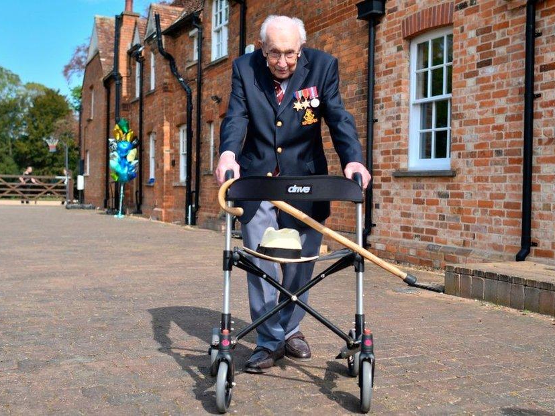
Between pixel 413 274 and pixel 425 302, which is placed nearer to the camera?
pixel 425 302

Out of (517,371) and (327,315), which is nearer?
(517,371)

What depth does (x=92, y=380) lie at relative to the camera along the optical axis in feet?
12.7

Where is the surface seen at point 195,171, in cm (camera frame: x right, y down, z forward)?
(-214, -96, 1833)

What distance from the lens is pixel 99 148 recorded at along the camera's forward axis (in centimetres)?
3052

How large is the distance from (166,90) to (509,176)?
14632mm

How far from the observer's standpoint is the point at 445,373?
13.4 feet

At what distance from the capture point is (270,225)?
405 cm

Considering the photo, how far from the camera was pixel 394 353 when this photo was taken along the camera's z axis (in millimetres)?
4569

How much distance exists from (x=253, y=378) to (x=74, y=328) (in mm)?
1982

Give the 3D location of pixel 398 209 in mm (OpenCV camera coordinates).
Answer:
(1699, 14, 9807)

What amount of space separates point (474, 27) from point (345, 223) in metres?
3.72

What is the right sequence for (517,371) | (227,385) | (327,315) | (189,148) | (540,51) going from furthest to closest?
(189,148)
(540,51)
(327,315)
(517,371)
(227,385)

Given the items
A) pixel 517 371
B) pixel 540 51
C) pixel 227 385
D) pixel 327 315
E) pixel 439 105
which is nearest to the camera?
pixel 227 385

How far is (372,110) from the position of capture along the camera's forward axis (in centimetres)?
1028

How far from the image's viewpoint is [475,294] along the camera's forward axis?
672 cm

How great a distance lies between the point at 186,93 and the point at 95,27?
15111 millimetres

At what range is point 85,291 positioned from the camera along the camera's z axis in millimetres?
7151

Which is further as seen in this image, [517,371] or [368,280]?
[368,280]

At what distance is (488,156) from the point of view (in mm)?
8218

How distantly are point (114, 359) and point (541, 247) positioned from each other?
4955 mm

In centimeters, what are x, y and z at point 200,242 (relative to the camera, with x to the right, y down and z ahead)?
(-147, 66, 1342)

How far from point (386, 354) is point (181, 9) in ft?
69.2
